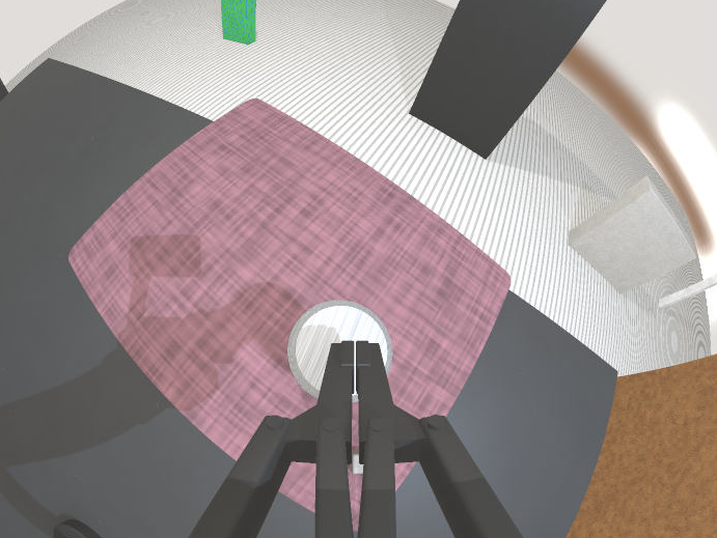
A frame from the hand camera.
- Can you tell how far the surface at x=454, y=278 is from the camera?
A) 219 millimetres
B) 320 millimetres
- B)
- Compared with the surface at x=169, y=250, is the can at x=327, y=331 closer to the camera?
A) Yes
B) No
- A)
- In the actual world, the can at x=327, y=331 is how far from the surface at x=598, y=220?
A) 1549 millimetres
B) 3118 millimetres
C) 2197 millimetres
D) 1091 millimetres
- A)
- camera distance: the surface at x=251, y=306 less than the surface at x=327, y=169?
A) Yes
B) No
- A)
- Would you say the surface at x=381, y=291 or the surface at x=598, y=220 is farther from the camera?
A) the surface at x=598, y=220
B) the surface at x=381, y=291
- A)
- Find the real distance, not the image one, between the surface at x=381, y=291 and the surface at x=454, y=278.
A) 35 millimetres
B) 92 millimetres
C) 57 millimetres
- B)
